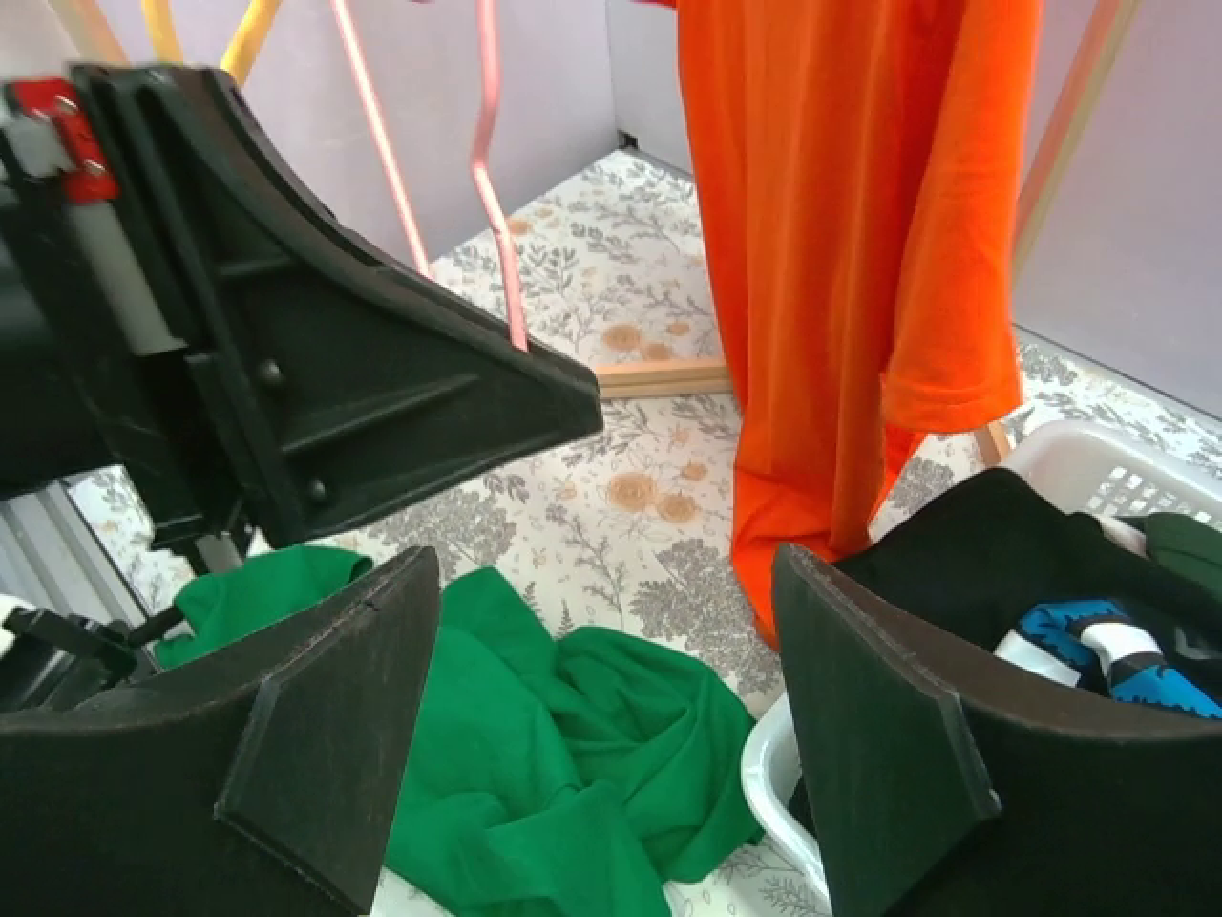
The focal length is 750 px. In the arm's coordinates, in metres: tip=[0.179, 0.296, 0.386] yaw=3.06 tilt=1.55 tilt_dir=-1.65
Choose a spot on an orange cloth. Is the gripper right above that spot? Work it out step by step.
Orange cloth: at (837, 214)
Spot straight below the gripper: (663, 881)
Offset right in the picture ≈ 0.103 m
Offset up in the picture ≈ 0.249 m
Picture right, in the arm's axes = (cos(yaw), sin(yaw)) = (cos(3.06), sin(3.06)) = (-0.997, 0.082)
Picture up, in the arm's axes = (-sin(yaw), cos(yaw)) = (-0.082, -0.997)
Move = offset right × picture right + offset up × picture up = 0.103 × (-0.997, 0.082) + 0.249 × (-0.082, -0.997) = (-0.123, -0.240) m
Goal = tip + move = (0.179, 0.296) + (-0.123, -0.240) = (0.056, 0.056) m
Distance to move = √((-0.123)² + (-0.240)²) = 0.270 m
Lined up (within 0.02 m)? 0.270 ≥ 0.02, so no
